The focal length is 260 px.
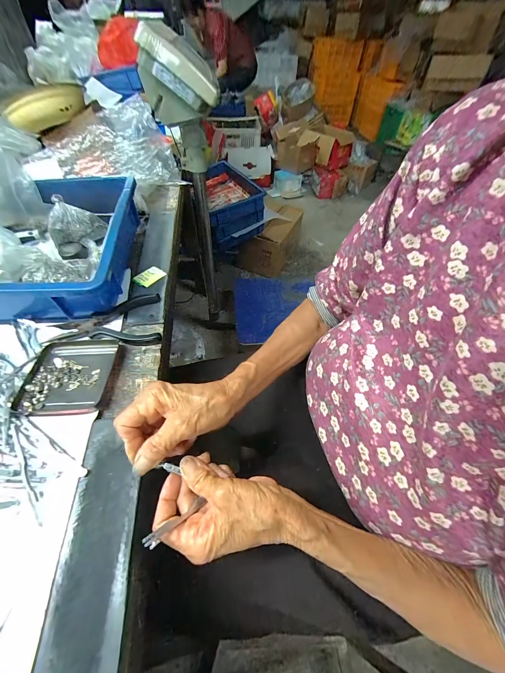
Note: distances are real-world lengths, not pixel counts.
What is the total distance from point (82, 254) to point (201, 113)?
0.41m

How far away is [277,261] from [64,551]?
1546mm

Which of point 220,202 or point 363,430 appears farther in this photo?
point 220,202

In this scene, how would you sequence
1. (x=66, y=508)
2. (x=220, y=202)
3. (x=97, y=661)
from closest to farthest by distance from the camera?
(x=97, y=661)
(x=66, y=508)
(x=220, y=202)

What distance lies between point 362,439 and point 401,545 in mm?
89

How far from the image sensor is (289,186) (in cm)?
225.4

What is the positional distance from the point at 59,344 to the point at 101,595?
10.93 inches

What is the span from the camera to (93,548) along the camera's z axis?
0.21 m

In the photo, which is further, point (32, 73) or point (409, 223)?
point (32, 73)

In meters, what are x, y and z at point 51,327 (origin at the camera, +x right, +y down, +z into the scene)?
(-0.281, -0.013, 0.368)

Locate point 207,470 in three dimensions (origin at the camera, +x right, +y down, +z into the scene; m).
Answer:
(-0.040, 0.120, 0.235)

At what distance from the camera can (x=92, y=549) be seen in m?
0.21

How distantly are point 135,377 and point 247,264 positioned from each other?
4.158 ft

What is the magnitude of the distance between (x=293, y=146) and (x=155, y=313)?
2.34 meters

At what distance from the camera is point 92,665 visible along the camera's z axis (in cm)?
17.2

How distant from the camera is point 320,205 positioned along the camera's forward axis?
2263 mm

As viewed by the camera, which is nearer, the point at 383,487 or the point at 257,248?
the point at 383,487

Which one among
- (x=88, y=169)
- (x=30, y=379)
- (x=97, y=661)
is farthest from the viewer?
(x=88, y=169)

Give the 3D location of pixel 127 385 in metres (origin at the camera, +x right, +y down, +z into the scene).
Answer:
(-0.152, 0.059, 0.319)

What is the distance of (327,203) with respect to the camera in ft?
7.55

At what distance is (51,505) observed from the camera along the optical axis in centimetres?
23.3

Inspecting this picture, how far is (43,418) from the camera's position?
0.934 ft

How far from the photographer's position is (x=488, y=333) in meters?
0.15
